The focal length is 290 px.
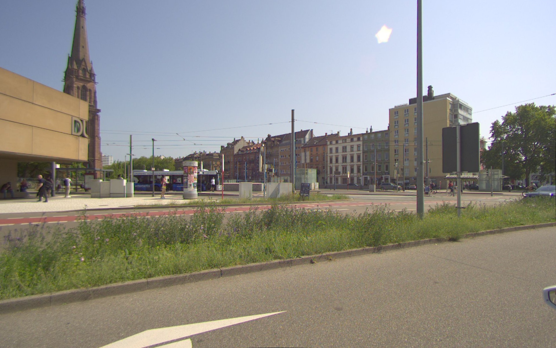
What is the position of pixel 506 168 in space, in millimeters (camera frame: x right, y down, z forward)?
(52409, -1707, 65872)

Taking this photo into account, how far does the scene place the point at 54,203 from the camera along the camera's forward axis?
1722cm

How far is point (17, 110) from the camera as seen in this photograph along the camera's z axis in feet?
57.9

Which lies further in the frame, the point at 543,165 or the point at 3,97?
the point at 543,165

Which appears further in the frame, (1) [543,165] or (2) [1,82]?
(1) [543,165]

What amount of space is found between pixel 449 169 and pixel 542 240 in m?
3.65

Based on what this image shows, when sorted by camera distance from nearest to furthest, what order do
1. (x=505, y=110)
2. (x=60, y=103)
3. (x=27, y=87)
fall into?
(x=27, y=87)
(x=60, y=103)
(x=505, y=110)

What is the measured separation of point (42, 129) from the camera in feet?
63.5

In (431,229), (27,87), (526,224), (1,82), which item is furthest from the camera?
(27,87)

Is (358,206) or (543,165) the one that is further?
(543,165)

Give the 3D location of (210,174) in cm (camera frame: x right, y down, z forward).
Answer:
(-962, -25, 3948)

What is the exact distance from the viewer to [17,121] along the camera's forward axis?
17.6 m

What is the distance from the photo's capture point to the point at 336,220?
7145mm

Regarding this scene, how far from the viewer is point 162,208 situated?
14.6 meters

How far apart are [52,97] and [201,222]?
21.3 meters

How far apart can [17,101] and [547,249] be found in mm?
25441

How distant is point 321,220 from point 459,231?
3.46m

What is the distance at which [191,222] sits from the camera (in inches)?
224

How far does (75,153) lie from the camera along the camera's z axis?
2233cm

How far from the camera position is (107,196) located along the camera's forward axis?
22.4 meters

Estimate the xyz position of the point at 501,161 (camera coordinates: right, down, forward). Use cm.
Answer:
(5265, -333, 6773)

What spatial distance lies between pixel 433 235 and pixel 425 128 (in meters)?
79.8

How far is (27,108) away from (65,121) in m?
3.12
